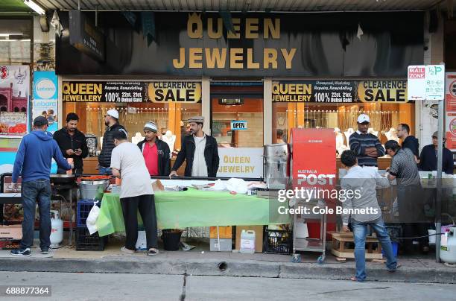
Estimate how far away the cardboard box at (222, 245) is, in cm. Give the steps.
Endpoints: (209, 245), (232, 245)
Real span ≈ 34.7 cm
Span in the image = 232 - 209 = 23 px
Focal length ≈ 510 px
Distance = focal length * real span / span in the image = 510 * 34.7 / 23 = 769.4 cm
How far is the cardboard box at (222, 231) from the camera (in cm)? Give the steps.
Endpoints: (209, 232), (232, 232)
Real span ≈ 35.5 cm
Span in the image = 232 - 209 = 23 px
Distance = focal length * real span / span in the image = 510 * 35.5 / 23 = 787.2 cm
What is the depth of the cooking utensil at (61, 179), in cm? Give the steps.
Endpoints: (50, 179), (76, 179)
Real span ≈ 39.9 cm
Span in the image = 76 - 50 = 26 px
Distance = focal length * real span / span in the image = 510 * 39.9 / 26 = 782.7 cm
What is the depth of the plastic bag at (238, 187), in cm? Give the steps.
Endpoints: (226, 186), (247, 186)
Real span ≈ 33.4 cm
Span in the image = 247 - 226 = 21 px
Distance = focal length * real span / span in the image = 510 * 33.4 / 21 = 811.1 cm
